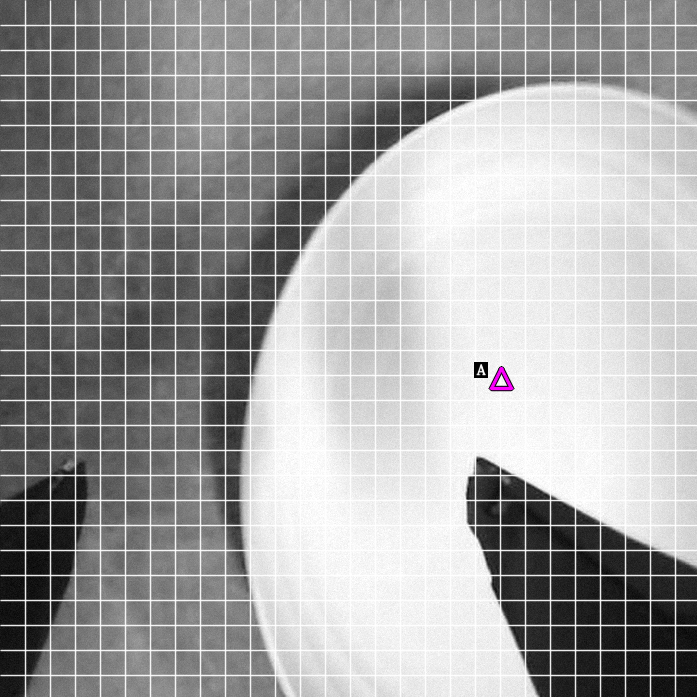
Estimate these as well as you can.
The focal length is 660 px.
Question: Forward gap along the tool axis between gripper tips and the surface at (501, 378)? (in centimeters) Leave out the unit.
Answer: 6.1

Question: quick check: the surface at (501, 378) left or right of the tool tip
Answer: right

